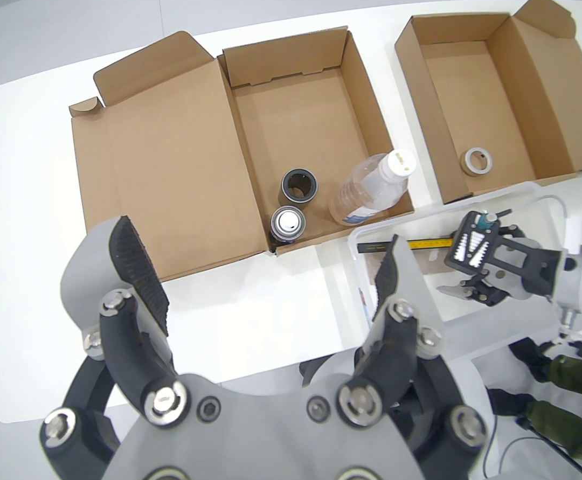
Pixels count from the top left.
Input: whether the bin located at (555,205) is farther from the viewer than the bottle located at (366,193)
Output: yes
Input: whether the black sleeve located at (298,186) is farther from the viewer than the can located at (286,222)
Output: yes
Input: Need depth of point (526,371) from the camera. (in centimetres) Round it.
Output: 120 cm
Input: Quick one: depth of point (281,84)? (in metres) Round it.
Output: 0.44 m
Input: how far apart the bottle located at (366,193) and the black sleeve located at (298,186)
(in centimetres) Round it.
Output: 12 cm
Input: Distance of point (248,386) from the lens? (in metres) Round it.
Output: 1.09 m
